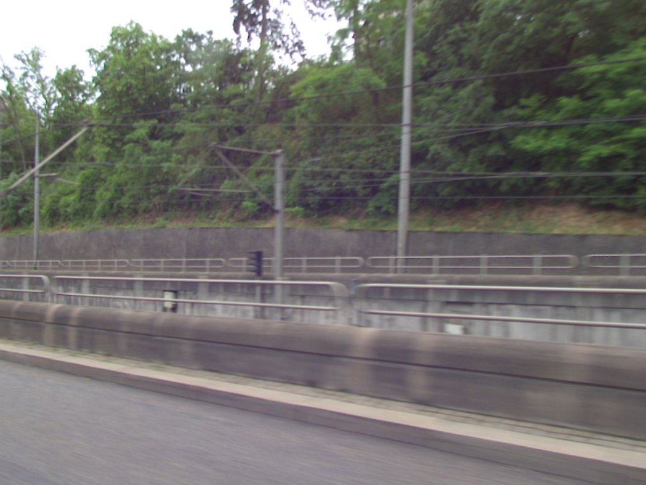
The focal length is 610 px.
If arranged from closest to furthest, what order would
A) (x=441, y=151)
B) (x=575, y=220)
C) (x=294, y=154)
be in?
(x=575, y=220)
(x=441, y=151)
(x=294, y=154)

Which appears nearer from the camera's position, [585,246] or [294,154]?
[585,246]

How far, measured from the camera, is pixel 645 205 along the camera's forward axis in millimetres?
21420

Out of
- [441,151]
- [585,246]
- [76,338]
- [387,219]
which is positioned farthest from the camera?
[387,219]

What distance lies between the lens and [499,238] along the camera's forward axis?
2260 cm

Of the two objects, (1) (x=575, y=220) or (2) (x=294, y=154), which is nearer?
(1) (x=575, y=220)

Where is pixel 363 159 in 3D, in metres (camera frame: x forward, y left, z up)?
(27.11, -1.69, 3.51)

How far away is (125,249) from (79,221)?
9.98m

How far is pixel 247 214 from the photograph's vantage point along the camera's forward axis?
32.2 m

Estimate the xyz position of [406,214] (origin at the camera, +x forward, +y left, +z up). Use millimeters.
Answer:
(24613, -3183, 1039)

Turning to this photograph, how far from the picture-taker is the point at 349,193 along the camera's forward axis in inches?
1098

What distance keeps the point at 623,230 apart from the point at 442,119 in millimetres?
8748

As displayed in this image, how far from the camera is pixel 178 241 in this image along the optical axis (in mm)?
32804

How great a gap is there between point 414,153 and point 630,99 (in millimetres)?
8708

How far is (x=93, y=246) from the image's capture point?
126 ft

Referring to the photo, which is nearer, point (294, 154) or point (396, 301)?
point (396, 301)

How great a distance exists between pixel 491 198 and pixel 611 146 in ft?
15.8

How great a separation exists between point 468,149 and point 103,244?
76.5 feet

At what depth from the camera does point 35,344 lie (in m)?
8.72

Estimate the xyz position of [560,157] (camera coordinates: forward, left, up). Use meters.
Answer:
(22.82, -8.25, 2.90)

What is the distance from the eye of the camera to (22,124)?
56.5m

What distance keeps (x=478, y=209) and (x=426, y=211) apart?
7.33ft

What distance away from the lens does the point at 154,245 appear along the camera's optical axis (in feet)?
112
